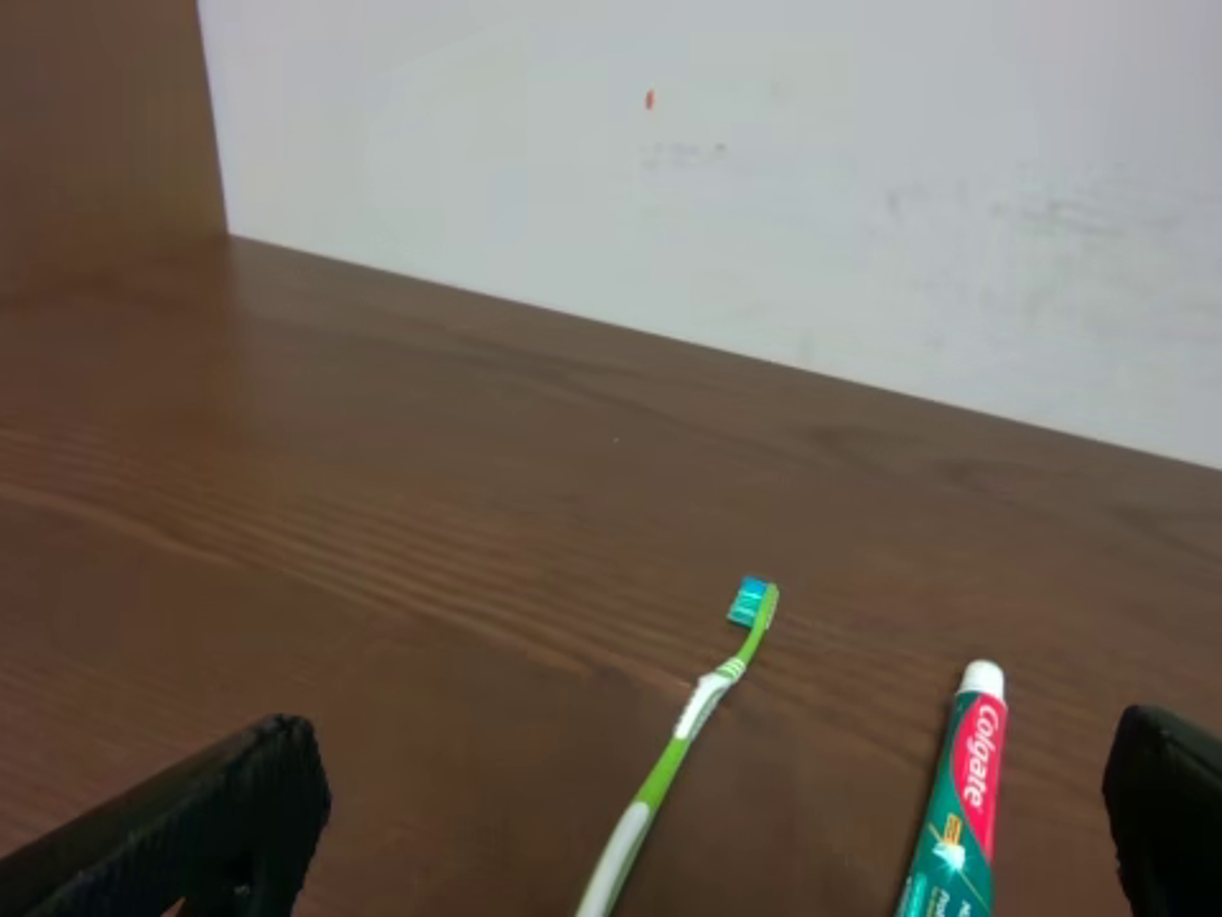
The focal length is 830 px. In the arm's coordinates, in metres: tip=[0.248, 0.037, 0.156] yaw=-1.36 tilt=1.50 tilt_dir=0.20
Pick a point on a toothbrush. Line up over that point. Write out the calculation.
Toothbrush: at (668, 765)
Spot straight below the gripper: below the image
Offset right in the image ~ 0.017 m
Offset up in the image ~ 0.134 m
Image right, in the arm's axes = (cos(yaw), sin(yaw)) = (cos(-1.36), sin(-1.36)) = (0.209, -0.978)
Image up, in the arm's axes = (-sin(yaw), cos(yaw)) = (0.978, 0.209)
Move = offset right * image right + offset up * image up = 0.017 * (0.209, -0.978) + 0.134 * (0.978, 0.209) = (0.135, 0.011) m
New position = tip + move = (0.248, 0.037) + (0.135, 0.011) = (0.383, 0.048) m
Distance to move = sqrt(0.135**2 + 0.011**2) = 0.135 m
Lined up already (within 0.02 m)? 0.135 >= 0.02, so no
